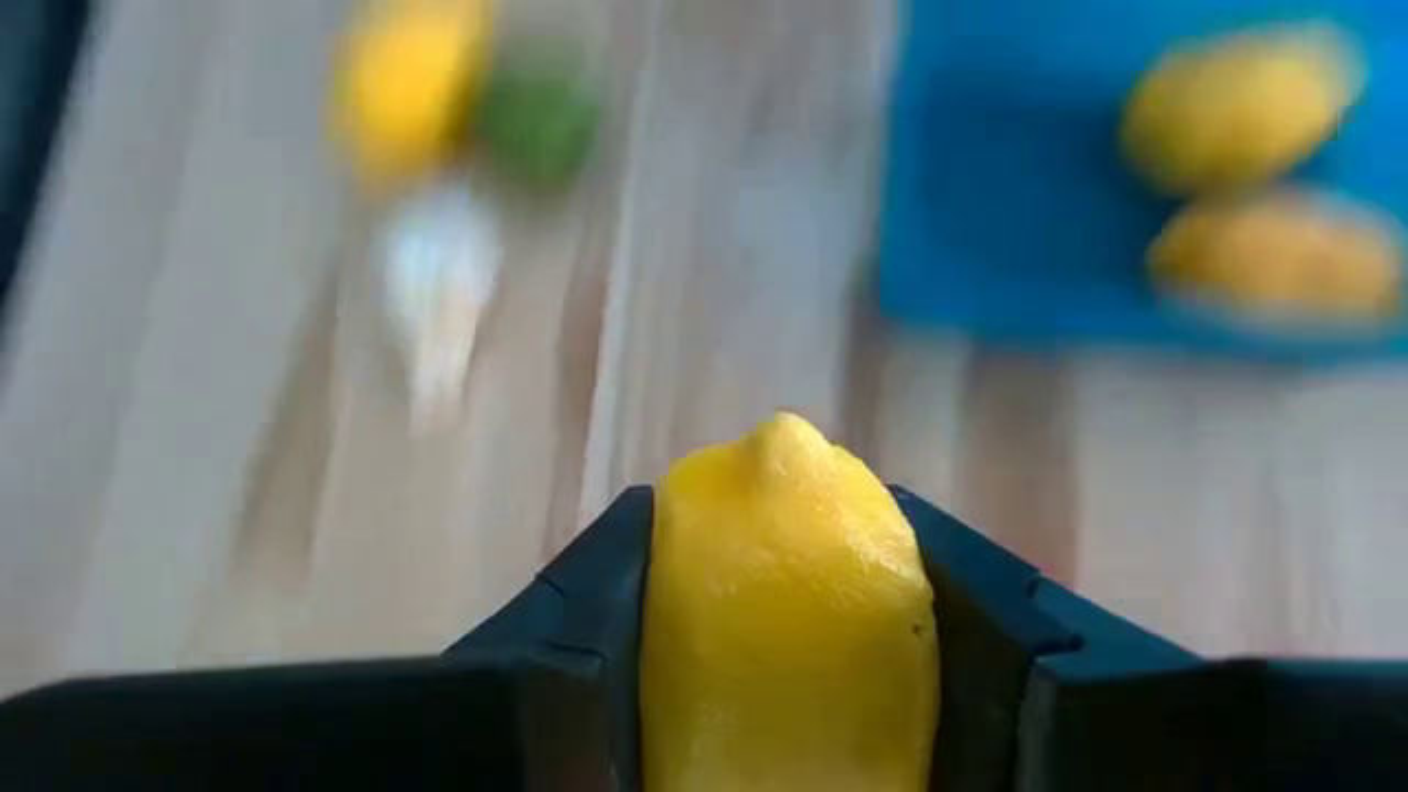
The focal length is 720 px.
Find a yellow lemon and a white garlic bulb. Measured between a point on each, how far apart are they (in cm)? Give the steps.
Yellow lemon: pixel (1244, 97), depth ~ 22.3 cm
White garlic bulb: pixel (436, 256), depth ~ 23.6 cm
Gap in the image plane ~ 26.4 cm
Depth gap = 23.6 - 22.3 = 1.3 cm
Straight-line distance = sqrt(gap in the image plane**2 + depth gap**2) = sqrt(26.4**2 + 1.3**2) = 26.4 cm
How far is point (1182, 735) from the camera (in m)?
0.045
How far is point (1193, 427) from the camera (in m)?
0.253
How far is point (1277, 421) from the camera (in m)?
0.253
